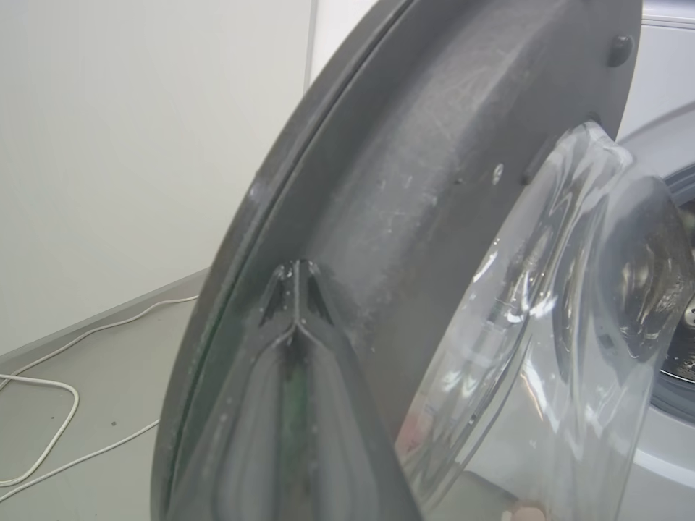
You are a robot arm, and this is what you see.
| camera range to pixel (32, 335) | 68 cm. |
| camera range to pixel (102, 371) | 77 cm. |
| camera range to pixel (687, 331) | 49 cm. |
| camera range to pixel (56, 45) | 55 cm. |
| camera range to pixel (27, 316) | 66 cm. |
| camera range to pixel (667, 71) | 38 cm. |
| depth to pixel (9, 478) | 53 cm. |
